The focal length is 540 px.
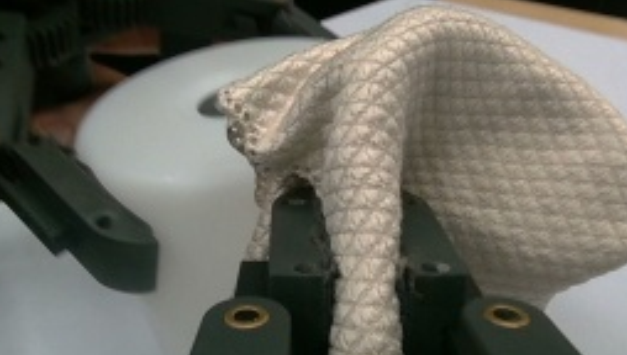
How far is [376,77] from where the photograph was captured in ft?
0.27

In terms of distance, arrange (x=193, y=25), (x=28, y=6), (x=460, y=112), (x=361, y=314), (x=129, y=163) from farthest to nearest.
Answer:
(x=193, y=25), (x=28, y=6), (x=129, y=163), (x=460, y=112), (x=361, y=314)

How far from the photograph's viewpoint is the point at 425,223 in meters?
0.09

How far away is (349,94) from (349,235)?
2.2cm

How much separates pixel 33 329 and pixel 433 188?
0.23 m

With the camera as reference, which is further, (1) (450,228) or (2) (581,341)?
(2) (581,341)

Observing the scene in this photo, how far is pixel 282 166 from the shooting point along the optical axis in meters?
0.10

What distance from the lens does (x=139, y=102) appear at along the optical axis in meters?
0.15

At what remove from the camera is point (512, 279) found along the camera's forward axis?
0.11 meters

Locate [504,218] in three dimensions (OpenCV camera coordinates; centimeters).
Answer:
(3.5, 0.8, 10.0)

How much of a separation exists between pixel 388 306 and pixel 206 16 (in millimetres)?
149

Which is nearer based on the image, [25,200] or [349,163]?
[349,163]

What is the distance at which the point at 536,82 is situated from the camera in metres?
0.09

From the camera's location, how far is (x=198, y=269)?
12.5 centimetres

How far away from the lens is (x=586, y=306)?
0.22 m

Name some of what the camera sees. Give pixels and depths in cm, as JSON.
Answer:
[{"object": "cream cloth", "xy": [472, 156], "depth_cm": 9.9}, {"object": "white bowl", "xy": [178, 168], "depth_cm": 11.7}]

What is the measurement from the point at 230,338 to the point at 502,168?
6.0cm

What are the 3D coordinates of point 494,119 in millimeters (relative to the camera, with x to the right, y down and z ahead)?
(32, -10, 95)
